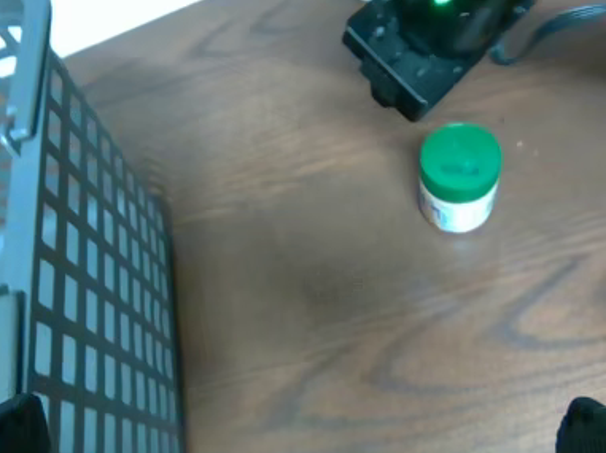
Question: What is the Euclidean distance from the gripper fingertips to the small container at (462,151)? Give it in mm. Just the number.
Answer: 366

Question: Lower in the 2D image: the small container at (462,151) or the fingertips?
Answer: the fingertips

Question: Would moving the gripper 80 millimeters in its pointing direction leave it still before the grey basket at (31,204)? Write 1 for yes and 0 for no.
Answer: 1

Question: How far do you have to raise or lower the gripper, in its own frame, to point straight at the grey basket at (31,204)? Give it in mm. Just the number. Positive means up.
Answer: -22

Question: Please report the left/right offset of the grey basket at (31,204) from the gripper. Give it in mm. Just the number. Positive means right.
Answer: -135

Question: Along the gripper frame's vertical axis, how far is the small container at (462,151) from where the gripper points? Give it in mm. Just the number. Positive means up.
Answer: -46

